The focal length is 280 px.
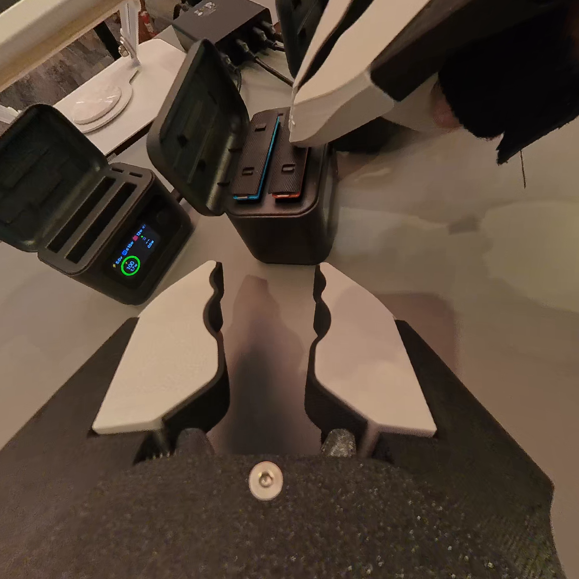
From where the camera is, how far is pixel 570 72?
76mm

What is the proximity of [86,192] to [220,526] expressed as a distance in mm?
196

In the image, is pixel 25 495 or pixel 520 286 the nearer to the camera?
pixel 25 495

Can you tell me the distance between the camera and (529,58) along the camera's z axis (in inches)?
2.97

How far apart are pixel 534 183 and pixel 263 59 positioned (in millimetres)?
254

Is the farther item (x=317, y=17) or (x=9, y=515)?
(x=317, y=17)

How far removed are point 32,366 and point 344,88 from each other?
9.52 inches

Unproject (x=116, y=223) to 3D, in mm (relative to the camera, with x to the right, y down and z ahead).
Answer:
(-95, -36, 149)

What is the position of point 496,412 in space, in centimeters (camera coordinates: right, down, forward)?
(8.5, 5.1, 12.4)

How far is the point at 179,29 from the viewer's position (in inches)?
11.29

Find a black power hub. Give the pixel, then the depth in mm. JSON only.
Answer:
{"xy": [222, 18], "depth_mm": 271}

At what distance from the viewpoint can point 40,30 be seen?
0.16 metres

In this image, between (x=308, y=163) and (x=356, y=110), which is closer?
(x=356, y=110)

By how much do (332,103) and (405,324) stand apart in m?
0.08

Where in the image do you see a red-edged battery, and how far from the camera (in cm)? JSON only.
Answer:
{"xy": [289, 171], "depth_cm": 12.8}

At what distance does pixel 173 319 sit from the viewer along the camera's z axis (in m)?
0.09

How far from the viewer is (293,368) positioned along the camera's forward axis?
0.484ft

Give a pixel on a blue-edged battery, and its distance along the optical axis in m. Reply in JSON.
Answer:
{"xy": [254, 164], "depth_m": 0.136}

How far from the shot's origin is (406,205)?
173 millimetres

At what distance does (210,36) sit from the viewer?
261mm
